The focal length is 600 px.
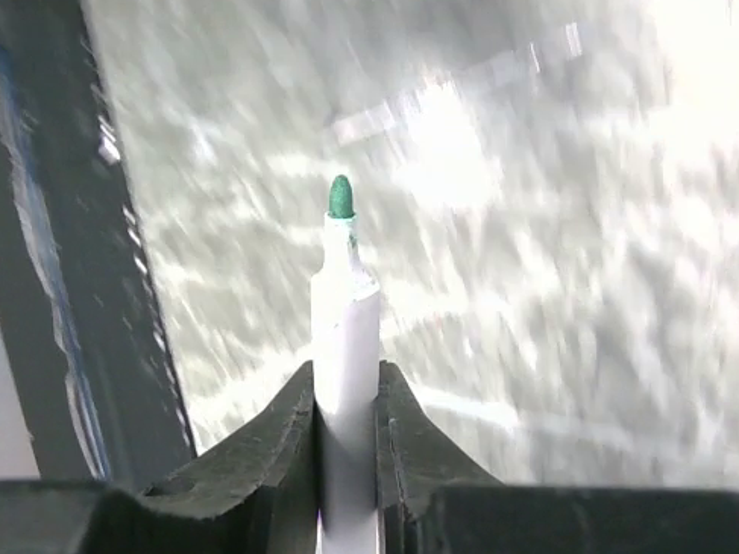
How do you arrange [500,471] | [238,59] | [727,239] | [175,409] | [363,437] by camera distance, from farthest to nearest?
[175,409] → [238,59] → [500,471] → [727,239] → [363,437]

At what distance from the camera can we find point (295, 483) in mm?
85

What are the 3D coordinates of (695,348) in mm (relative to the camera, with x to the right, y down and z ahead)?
(105, 23, 190)

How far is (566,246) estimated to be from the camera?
20.5 centimetres

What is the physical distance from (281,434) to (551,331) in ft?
0.46

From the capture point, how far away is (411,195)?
0.23m

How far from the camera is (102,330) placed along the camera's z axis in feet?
1.00

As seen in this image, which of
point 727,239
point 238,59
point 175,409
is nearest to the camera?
point 727,239

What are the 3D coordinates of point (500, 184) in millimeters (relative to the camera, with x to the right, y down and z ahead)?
(46, -33, 214)

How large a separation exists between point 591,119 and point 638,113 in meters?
0.01

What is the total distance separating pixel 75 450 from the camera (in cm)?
31.9

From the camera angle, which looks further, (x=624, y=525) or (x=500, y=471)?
(x=500, y=471)

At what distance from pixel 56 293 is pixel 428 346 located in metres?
0.21

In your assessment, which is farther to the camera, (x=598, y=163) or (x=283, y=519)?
(x=598, y=163)

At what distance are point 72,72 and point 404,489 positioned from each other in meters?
0.30

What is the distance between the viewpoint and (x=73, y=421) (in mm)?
318

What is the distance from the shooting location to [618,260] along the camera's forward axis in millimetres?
198

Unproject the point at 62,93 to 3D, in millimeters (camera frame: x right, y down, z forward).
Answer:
(-154, -92, 302)

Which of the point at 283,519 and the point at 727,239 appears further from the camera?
the point at 727,239

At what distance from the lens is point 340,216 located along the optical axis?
0.12 m

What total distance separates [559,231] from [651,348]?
49 millimetres

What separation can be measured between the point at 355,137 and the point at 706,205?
12.6 cm

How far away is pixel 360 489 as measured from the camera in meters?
0.12
